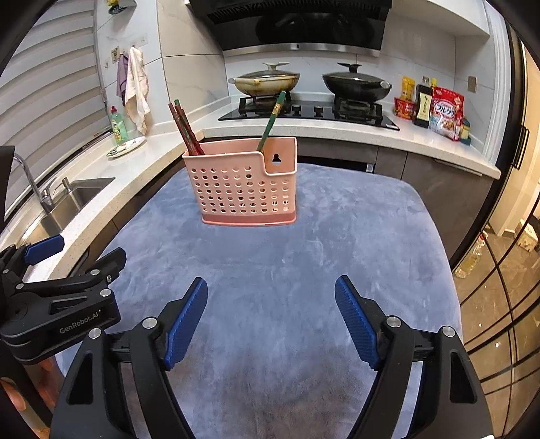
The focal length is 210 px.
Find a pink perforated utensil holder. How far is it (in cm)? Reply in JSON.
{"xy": [240, 186], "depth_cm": 33.6}
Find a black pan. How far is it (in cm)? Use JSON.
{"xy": [355, 86], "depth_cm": 64.6}
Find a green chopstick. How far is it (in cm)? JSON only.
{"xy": [280, 101], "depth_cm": 26.8}
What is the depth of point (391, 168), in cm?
67.9
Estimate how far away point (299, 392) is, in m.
0.18
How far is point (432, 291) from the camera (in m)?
0.25
